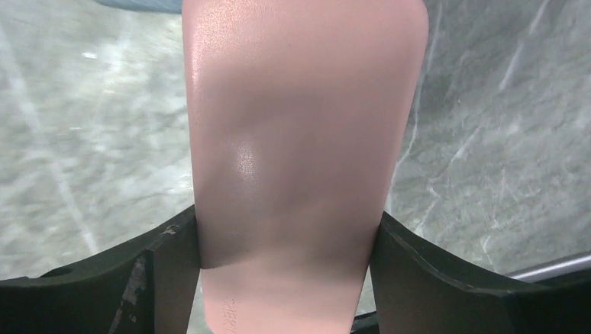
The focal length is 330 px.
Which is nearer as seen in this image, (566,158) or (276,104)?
(276,104)

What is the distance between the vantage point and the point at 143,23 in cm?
17.3

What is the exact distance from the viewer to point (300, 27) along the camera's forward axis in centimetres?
8.7

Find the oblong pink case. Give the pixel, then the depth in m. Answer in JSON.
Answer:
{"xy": [297, 125], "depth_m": 0.100}

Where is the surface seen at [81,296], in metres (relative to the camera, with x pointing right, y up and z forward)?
(-0.040, -0.024, 0.062)

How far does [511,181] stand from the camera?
20.3cm

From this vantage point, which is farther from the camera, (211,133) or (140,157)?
(140,157)

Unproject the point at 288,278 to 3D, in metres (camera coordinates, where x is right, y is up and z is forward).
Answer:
(-0.003, -0.044, 0.130)

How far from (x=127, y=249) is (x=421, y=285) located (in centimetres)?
7.7

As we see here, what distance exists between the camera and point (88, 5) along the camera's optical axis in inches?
6.71

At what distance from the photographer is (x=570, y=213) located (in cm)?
21.1

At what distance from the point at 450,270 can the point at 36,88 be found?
231 mm

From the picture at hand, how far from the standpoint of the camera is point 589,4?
6.22 inches

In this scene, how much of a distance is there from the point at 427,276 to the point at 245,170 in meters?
0.062

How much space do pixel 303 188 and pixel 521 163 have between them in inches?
6.32

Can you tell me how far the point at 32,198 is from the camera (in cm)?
22.9

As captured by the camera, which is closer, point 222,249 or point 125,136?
point 222,249

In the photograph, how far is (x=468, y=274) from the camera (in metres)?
0.071
